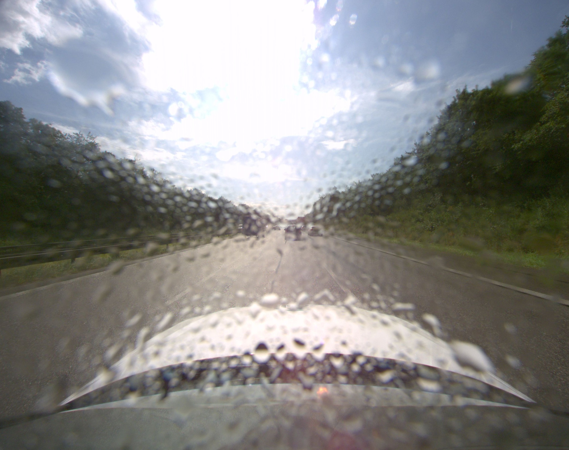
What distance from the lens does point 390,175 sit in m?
39.6

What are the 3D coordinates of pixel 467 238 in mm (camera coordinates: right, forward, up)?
(11616, 13834, -918)

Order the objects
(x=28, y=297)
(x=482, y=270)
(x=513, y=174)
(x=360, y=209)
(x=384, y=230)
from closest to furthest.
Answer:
1. (x=28, y=297)
2. (x=482, y=270)
3. (x=513, y=174)
4. (x=384, y=230)
5. (x=360, y=209)

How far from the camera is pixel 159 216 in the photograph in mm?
56825

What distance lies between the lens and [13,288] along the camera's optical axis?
5.53 m

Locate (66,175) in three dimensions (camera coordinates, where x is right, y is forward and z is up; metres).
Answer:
(-40.51, 38.89, 8.69)

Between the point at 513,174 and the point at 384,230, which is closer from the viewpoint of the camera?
the point at 513,174

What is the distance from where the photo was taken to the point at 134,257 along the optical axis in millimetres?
10084

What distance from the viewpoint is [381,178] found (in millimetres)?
36067

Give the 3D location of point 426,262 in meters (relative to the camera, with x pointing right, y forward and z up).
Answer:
(5.32, 8.21, -1.46)

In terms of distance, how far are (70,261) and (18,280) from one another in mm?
2546

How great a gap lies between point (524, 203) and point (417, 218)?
9114 mm

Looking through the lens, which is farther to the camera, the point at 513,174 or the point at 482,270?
the point at 513,174

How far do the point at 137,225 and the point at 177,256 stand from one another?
48.0 metres

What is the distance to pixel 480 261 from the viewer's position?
8273 millimetres

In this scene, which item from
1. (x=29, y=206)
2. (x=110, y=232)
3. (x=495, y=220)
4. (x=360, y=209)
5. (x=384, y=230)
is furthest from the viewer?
(x=360, y=209)

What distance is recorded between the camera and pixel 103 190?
130 ft

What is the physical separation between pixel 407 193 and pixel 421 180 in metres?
4.30

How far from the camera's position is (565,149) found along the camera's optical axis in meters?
12.1

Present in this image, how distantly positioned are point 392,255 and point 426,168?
56.4ft

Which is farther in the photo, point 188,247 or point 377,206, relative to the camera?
point 377,206

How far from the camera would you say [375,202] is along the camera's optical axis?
36063 millimetres

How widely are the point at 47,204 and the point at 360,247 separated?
151 feet
